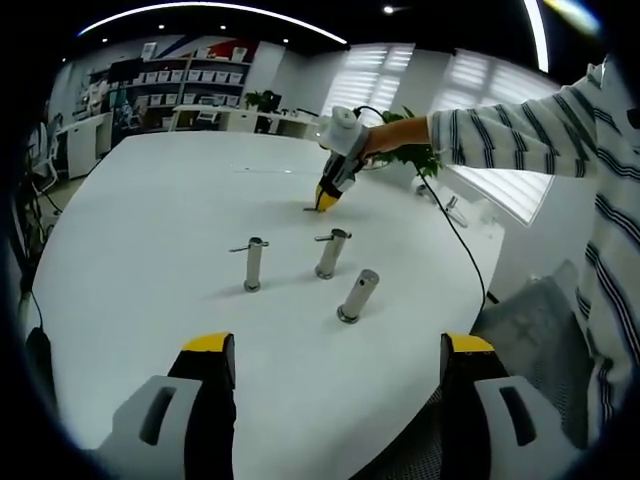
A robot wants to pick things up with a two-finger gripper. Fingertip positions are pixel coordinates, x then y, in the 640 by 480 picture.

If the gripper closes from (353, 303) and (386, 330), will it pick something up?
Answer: No

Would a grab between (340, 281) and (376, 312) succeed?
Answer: Yes

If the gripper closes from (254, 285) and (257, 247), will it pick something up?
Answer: Yes

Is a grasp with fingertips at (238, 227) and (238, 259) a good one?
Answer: No

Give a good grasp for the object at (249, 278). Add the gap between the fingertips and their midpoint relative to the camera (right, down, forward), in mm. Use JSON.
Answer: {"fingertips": [[227, 255], [284, 275]], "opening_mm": 64, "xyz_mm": [-80, 21, 204]}

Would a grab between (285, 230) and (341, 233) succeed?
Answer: No

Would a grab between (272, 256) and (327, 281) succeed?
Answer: No

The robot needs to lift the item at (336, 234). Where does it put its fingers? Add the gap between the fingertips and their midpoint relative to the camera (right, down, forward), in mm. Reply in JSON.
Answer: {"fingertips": [[304, 248], [351, 256]], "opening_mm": 61, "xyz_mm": [-6, 10, 261]}

